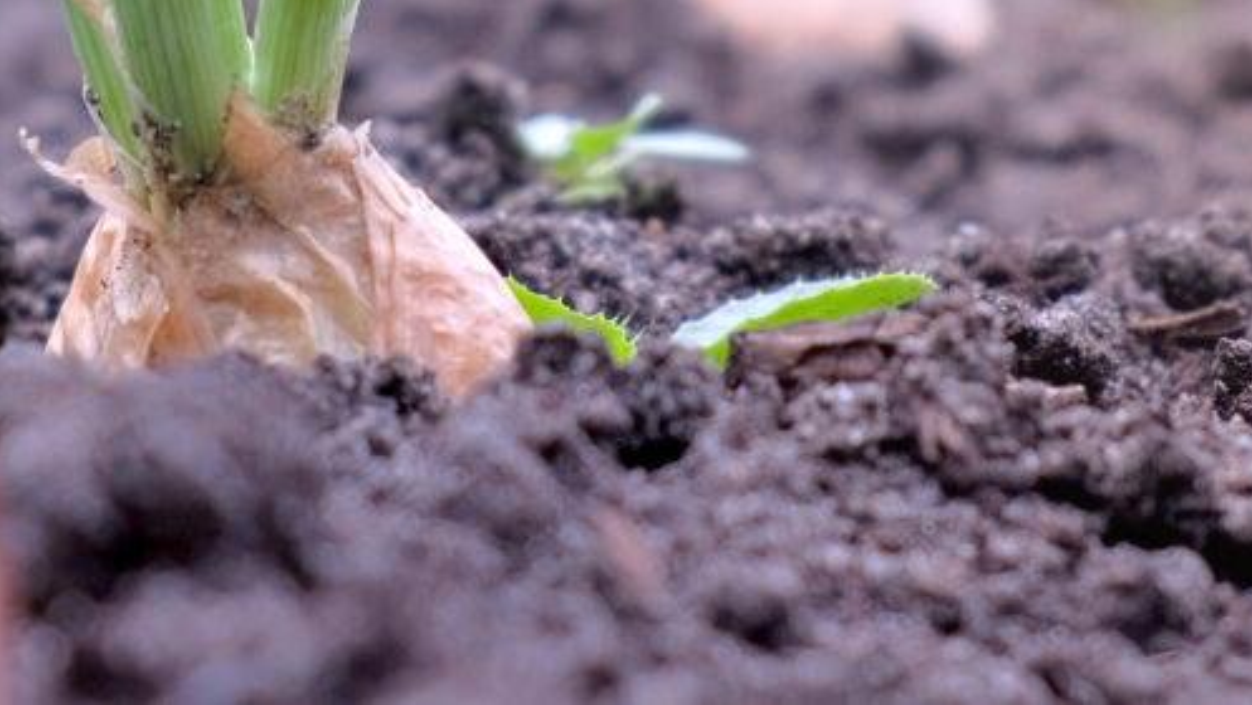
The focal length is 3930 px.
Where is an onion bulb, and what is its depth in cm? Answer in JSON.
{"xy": [283, 263], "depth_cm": 33.5}
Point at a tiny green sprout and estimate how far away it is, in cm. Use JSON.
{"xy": [739, 310], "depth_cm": 34.0}
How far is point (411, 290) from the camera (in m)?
0.336
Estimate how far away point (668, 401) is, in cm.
32.6
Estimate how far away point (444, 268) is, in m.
0.338
